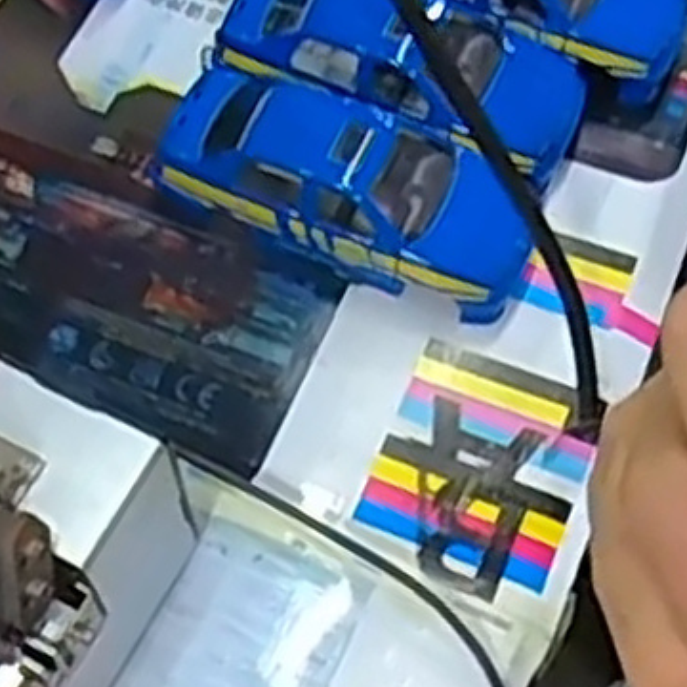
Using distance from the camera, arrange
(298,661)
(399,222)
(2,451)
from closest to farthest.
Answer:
(2,451)
(298,661)
(399,222)

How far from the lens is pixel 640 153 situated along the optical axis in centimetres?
48.5

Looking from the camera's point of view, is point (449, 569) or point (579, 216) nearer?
point (449, 569)

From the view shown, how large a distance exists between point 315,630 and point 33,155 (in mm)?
199

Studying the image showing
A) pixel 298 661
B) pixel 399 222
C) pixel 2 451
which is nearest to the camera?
pixel 2 451

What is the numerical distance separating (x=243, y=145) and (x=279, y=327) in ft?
0.199

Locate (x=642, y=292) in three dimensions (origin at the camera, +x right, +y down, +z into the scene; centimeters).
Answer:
(10.0, -1.7, 46.0)

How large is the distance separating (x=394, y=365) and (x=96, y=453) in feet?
0.421

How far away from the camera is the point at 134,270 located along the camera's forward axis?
0.466 meters

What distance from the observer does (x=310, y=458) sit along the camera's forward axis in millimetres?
431

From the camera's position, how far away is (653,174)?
0.477 metres

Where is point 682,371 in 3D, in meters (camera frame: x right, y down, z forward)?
(0.046, 0.004, 0.186)

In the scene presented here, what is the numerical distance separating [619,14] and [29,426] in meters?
0.268

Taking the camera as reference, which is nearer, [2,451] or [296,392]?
[2,451]

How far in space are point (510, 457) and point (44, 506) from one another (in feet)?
0.513

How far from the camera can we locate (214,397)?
440mm

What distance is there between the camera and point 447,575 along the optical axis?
0.415 m

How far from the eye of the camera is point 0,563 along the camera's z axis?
1.055 ft

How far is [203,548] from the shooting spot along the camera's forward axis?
0.420 meters

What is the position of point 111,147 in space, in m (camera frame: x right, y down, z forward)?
(-0.083, -0.070, 0.489)

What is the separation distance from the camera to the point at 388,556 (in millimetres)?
416

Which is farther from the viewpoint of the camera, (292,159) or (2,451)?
(292,159)

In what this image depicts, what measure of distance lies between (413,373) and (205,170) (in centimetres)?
9.6
